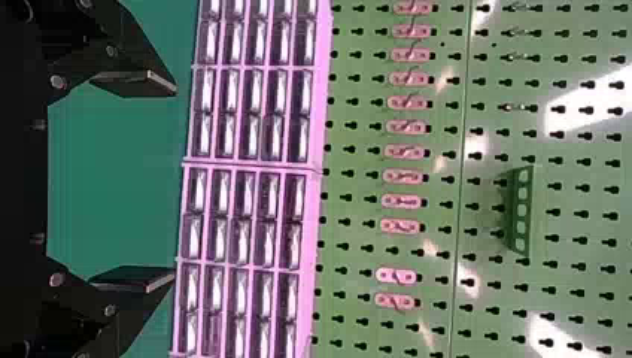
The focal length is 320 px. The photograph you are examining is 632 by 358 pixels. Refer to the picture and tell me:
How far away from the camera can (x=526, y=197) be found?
0.568 metres

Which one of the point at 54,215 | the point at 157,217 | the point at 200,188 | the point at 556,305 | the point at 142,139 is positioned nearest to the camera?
the point at 54,215

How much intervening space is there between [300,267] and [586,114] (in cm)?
61.9

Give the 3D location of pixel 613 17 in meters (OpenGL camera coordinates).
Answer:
(0.561, 0.313, -0.606)

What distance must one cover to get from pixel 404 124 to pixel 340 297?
1.234 feet

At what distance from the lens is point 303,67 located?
20.63 inches

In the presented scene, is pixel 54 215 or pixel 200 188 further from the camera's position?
pixel 200 188

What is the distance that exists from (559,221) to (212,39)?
28.10 inches

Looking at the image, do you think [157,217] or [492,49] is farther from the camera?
[492,49]

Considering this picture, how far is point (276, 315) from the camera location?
1.694 feet

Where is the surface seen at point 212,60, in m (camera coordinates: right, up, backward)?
(-0.178, 0.206, -0.542)

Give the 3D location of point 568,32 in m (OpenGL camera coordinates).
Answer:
(0.486, 0.291, -0.616)

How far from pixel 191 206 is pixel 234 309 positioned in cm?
18.4

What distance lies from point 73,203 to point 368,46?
576 mm

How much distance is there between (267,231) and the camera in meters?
0.514

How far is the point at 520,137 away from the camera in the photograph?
2.035 ft

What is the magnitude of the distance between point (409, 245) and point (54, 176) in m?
0.565

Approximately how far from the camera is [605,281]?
0.590m

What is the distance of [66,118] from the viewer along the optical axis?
32.5 cm

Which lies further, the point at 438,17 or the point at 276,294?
the point at 438,17

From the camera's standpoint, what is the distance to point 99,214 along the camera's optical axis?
374mm

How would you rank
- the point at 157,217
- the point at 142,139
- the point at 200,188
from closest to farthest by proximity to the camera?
1. the point at 142,139
2. the point at 157,217
3. the point at 200,188

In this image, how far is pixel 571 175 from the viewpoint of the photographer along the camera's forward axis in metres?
0.605
